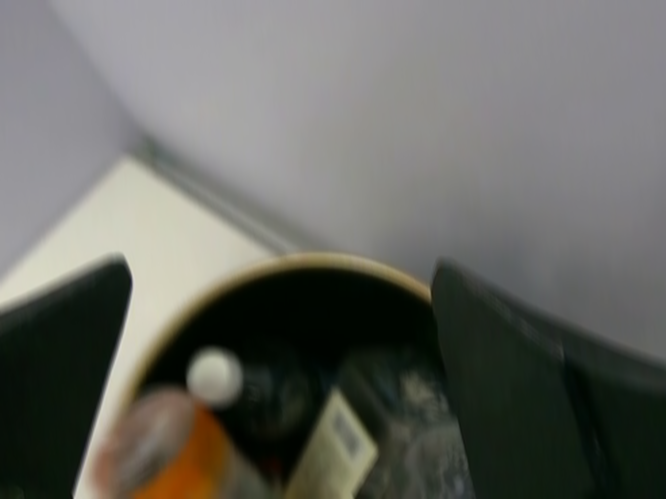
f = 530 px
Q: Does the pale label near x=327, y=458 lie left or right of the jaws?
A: right
